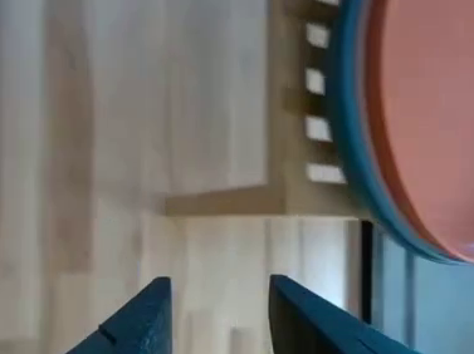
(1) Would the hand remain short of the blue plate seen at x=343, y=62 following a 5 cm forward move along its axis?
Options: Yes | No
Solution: Yes
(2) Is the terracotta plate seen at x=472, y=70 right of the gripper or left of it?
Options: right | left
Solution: right
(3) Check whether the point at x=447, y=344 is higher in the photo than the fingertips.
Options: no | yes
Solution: no
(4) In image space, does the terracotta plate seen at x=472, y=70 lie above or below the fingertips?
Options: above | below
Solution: above
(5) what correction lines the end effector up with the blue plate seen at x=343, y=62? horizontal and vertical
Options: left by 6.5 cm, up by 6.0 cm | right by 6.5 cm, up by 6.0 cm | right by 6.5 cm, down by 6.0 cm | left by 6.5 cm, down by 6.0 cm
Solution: right by 6.5 cm, up by 6.0 cm
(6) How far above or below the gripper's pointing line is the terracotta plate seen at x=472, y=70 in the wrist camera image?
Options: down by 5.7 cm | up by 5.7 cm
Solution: up by 5.7 cm
